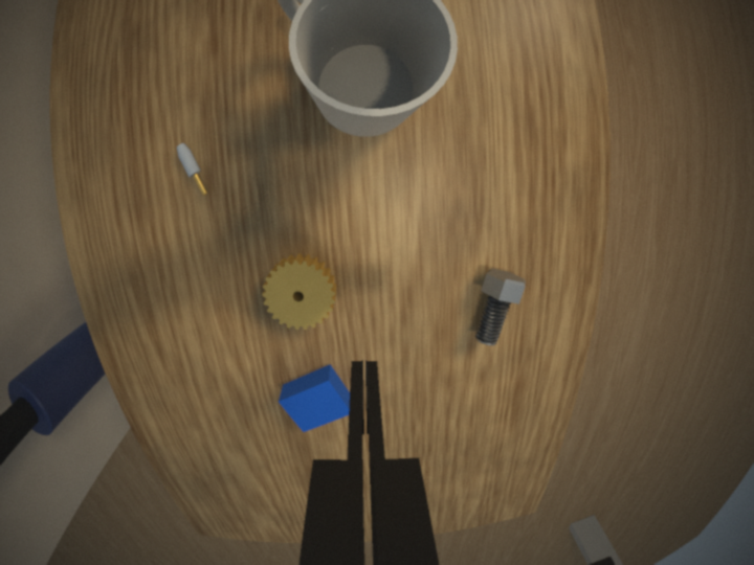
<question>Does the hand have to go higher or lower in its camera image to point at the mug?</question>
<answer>Up, toward the mug.</answer>
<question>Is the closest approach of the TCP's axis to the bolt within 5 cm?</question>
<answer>no</answer>
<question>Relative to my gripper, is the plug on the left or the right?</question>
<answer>Left, judging by the image.</answer>
